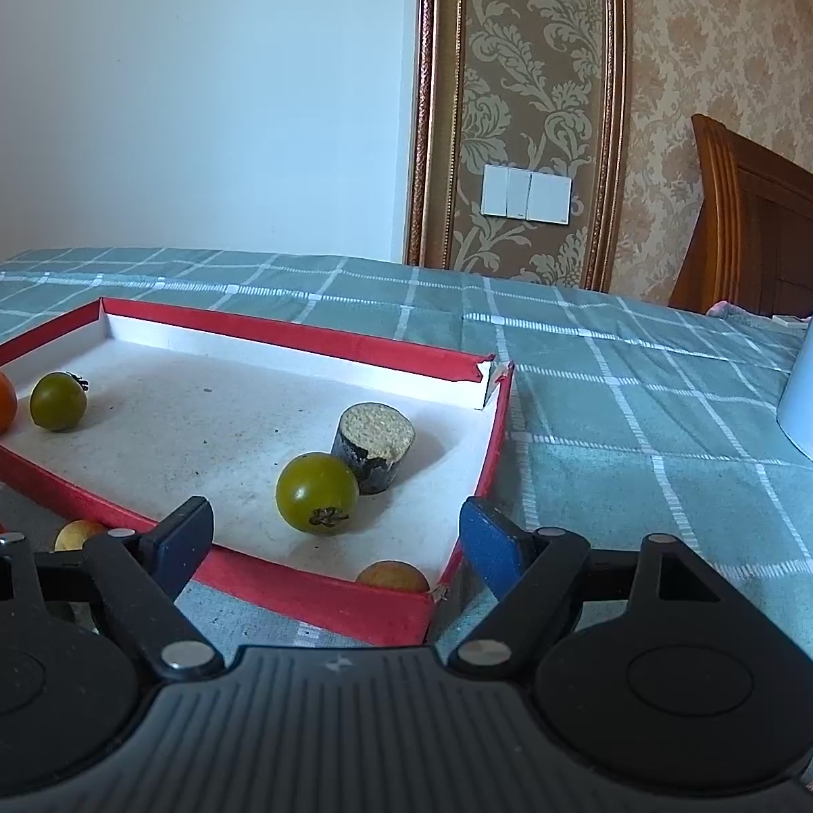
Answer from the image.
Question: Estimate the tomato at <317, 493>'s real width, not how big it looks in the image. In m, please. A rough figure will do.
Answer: About 0.03 meters.

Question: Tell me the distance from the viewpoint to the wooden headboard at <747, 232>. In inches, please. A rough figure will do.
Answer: About 30 inches.

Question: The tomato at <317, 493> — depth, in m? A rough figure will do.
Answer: About 0.20 meters.

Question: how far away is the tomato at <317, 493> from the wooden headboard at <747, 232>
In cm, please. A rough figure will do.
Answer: About 110 centimeters.

